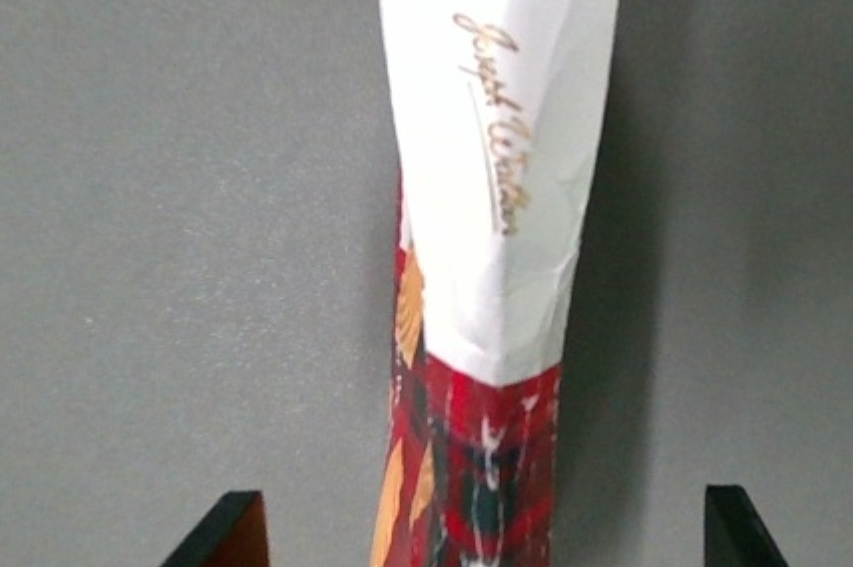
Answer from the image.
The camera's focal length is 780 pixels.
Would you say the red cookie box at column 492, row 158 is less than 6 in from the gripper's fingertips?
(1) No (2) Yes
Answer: 2
